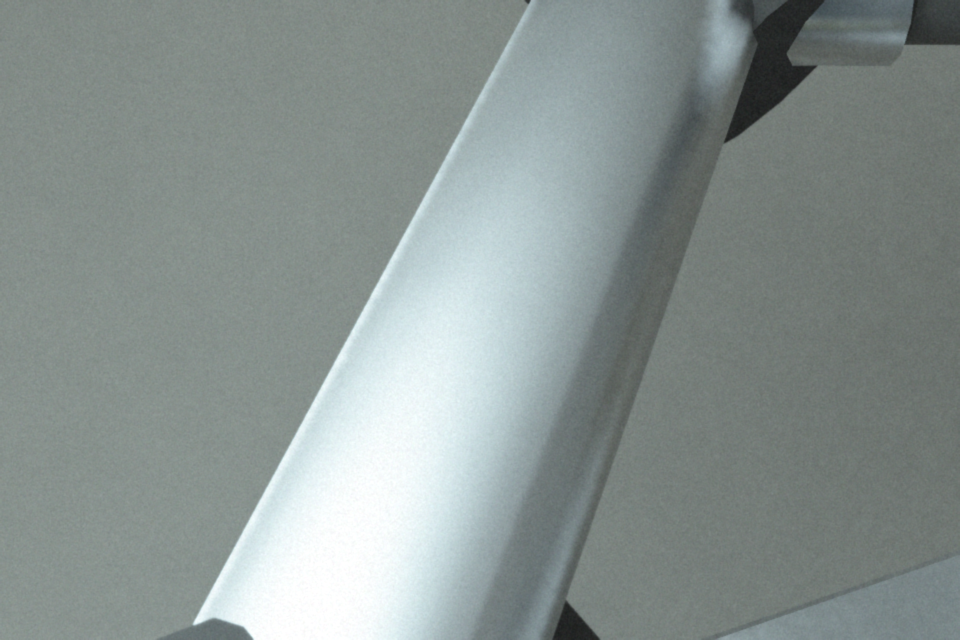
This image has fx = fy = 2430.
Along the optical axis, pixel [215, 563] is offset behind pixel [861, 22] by 0.70 m.
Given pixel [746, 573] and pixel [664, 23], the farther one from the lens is pixel [746, 573].
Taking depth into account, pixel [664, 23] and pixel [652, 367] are 0.84 m apart.
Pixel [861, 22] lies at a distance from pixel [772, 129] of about 0.80 m.
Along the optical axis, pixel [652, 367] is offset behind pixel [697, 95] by 0.84 m.
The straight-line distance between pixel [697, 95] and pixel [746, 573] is 0.83 m.
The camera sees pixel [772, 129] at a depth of 1.55 m.
